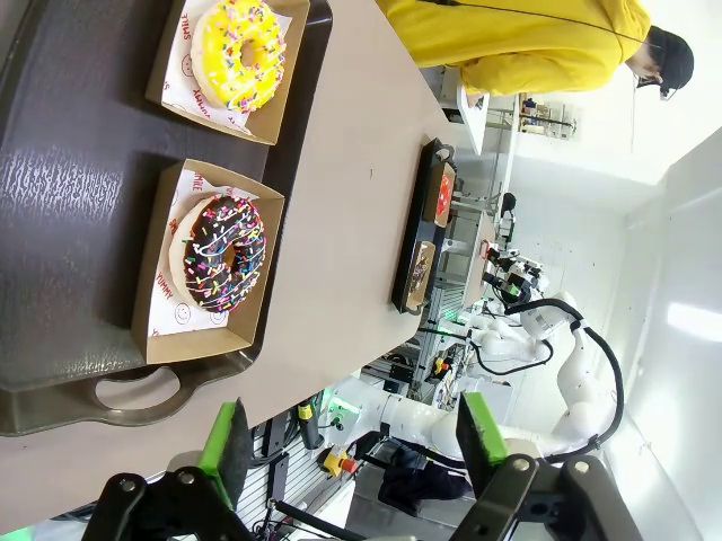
How far is the sprinkled donut near 223,254 from where the picture was taken?
Answer: 11.7 inches
Under 7 inches from the camera, the spot at pixel 174,196?
Answer: no
What distance separates the spot at pixel 370,510 from the camera?
Answer: 137.4 inches
Say the depth of the spot at pixel 191,364.
Answer: 13.2 inches
How much more distant from the viewpoint is the spot at pixel 466,117 than the spot at pixel 157,264?
Answer: 40.2 inches
